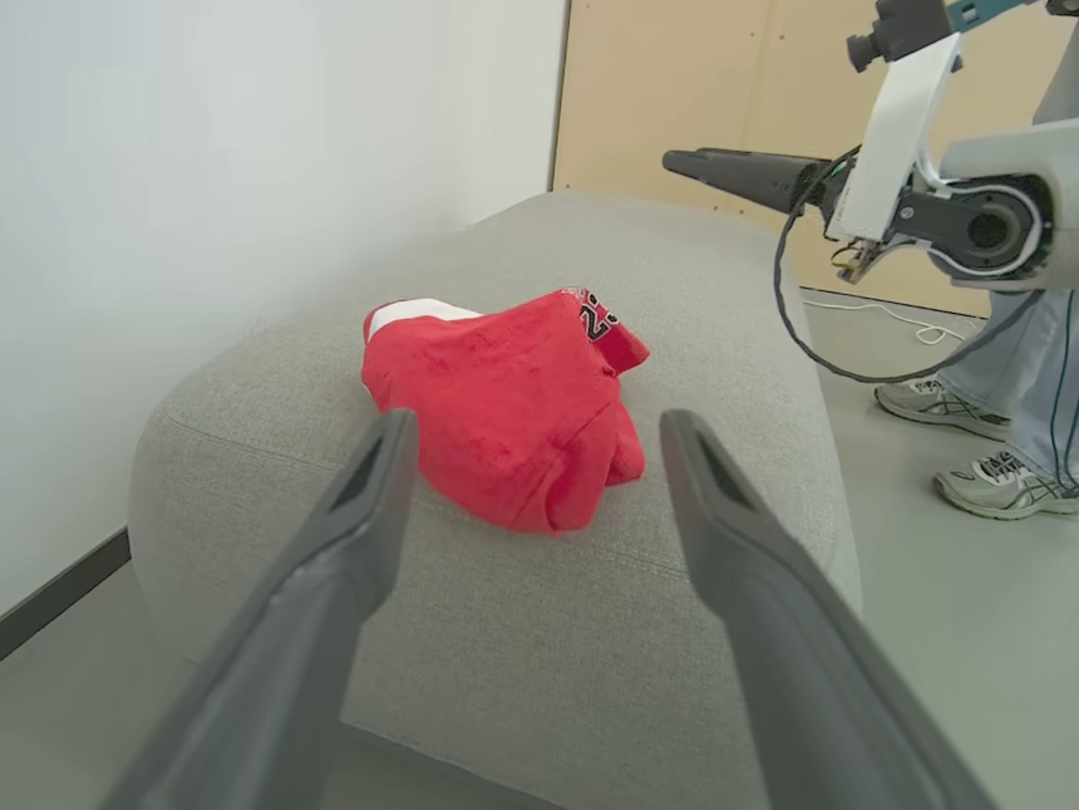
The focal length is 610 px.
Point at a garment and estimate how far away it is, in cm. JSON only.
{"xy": [501, 407], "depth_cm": 34.7}
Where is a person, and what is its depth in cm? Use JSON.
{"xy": [1077, 383], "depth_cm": 94.4}
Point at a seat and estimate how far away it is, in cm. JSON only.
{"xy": [527, 658], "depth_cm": 38.1}
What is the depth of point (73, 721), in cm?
57.4
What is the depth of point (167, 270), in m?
0.71
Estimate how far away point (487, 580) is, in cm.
37.9
